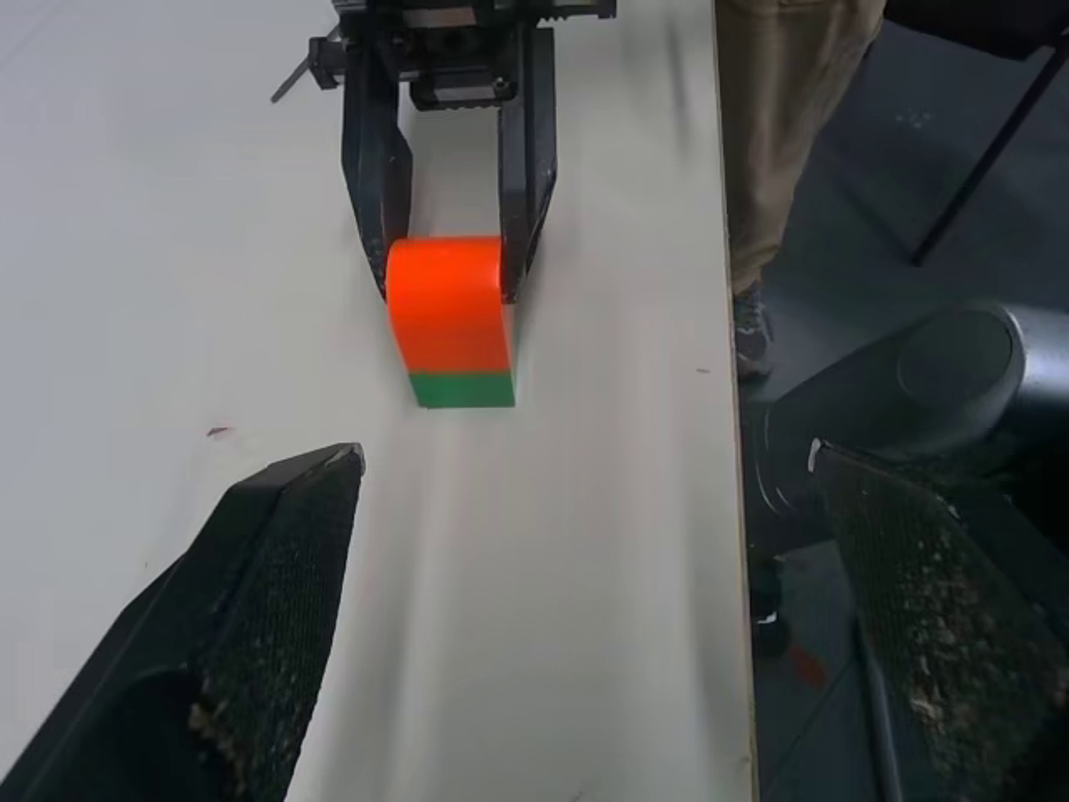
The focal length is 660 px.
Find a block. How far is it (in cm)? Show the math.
Location: (448, 318)
Endpoints: (392, 327), (508, 319)
Apparent size = √((508 - 392)² + (327 - 319)²) = 116 px
Real size ≈ 3.2 cm
Distance = focal length × real size / apparent size = 660 × 3.2 / 116 = 18.2 cm
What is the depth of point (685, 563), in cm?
17.8
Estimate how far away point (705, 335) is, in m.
0.218
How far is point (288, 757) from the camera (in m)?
0.072
